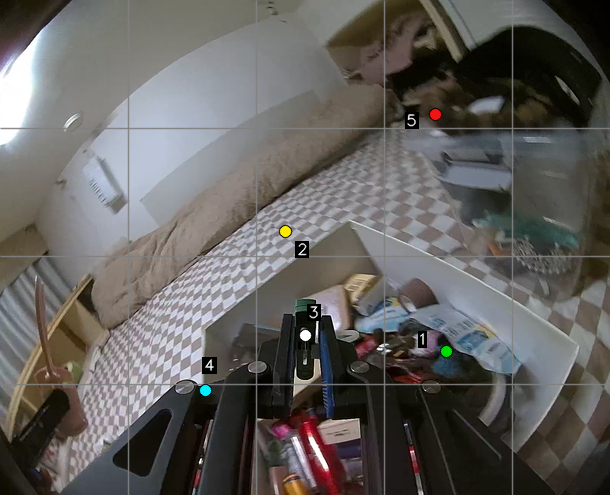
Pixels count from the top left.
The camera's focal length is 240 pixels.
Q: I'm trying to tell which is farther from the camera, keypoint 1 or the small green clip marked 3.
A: keypoint 1
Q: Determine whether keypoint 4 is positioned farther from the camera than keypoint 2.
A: Nope
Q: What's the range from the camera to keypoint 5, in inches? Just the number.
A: 6.5
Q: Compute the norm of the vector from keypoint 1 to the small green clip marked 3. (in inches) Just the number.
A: 4.5
